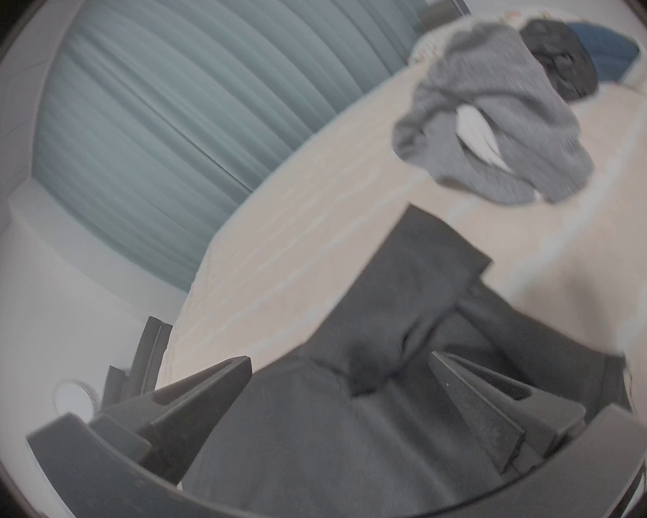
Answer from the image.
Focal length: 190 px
Prompt: Measure the straight-line distance from the point at (379, 287) to the point at (302, 318).
1: 46 mm
2: 100 mm
Response: 2

Prompt: Tell me which of the point at (458, 419) and the point at (379, 287) sits nearer to the lens.
1: the point at (379, 287)
2: the point at (458, 419)
Response: 2

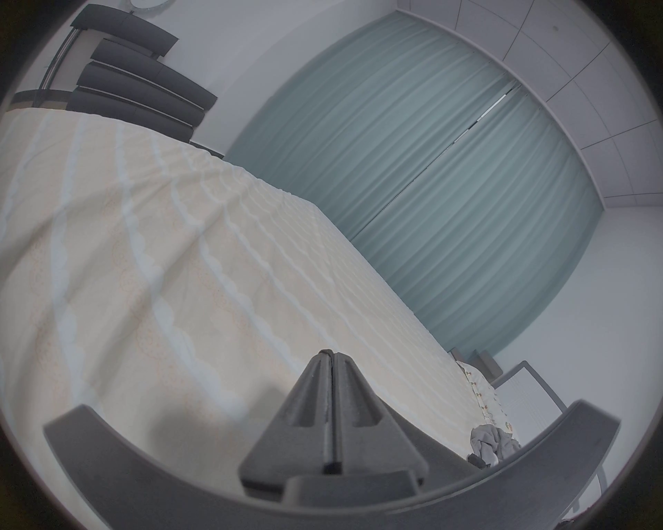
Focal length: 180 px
Prompt: Measure the straight-line distance from the point at (362, 188) to the point at (222, 290).
1: 1365 mm
2: 631 mm
3: 2954 mm
Response: 1

